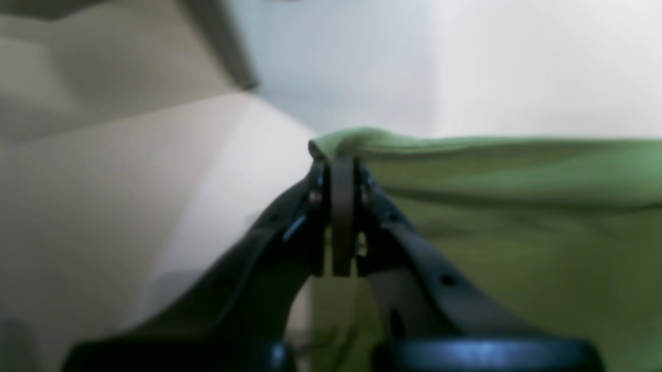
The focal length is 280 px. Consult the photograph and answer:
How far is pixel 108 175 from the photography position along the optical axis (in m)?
0.262

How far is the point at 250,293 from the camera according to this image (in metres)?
0.062

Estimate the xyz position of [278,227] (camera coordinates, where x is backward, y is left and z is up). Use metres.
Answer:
(-0.081, 0.017, -0.011)

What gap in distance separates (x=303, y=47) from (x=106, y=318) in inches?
12.21

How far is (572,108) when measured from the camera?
268mm

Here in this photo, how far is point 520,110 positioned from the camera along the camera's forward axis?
0.876ft

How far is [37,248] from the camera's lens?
0.252 metres

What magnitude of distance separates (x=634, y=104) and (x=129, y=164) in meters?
0.494

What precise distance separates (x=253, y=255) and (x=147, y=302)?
248 millimetres

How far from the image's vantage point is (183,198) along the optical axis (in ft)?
0.851

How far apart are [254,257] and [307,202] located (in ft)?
0.100

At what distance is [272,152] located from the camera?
0.866 ft

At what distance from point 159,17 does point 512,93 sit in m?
0.361

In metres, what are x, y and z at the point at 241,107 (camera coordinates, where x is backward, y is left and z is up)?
(-0.270, 0.091, 0.078)

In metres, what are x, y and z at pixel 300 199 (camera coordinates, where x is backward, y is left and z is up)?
(-0.095, 0.012, -0.004)

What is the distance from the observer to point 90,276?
0.824 feet

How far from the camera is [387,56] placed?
27.6 centimetres
